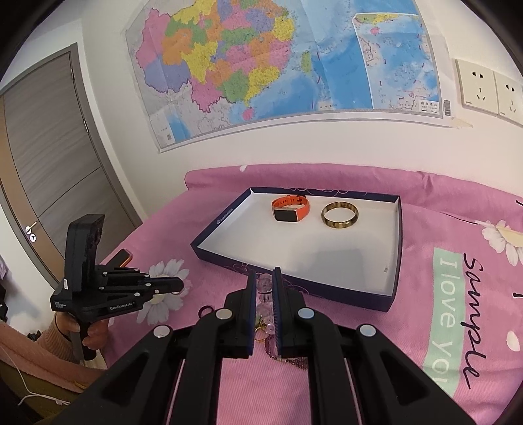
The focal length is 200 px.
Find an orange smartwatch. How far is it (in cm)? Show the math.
Position in the image: (282, 214)
Opposite edges: (272, 208), (309, 208)
Apparent size = 309 − 272 = 37 px
Actual size ≈ 6.4 cm
Depth = focal length × actual size / apparent size = 200 × 6.4 / 37 = 34.6 cm
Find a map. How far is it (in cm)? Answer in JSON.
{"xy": [215, 67], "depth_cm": 36.8}
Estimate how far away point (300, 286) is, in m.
0.215
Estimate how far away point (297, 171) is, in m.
0.427
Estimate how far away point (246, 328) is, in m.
0.070
